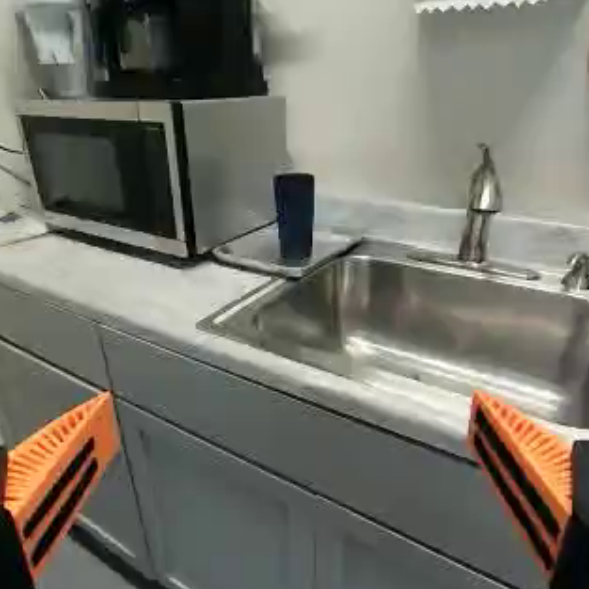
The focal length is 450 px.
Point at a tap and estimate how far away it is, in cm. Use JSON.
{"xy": [486, 185], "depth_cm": 85.5}
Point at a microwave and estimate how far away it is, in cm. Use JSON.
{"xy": [168, 179], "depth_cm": 85.1}
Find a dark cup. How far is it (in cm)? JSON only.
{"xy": [294, 189], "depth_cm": 91.3}
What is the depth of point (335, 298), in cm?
100.5
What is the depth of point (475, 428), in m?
0.178
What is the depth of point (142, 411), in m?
0.857
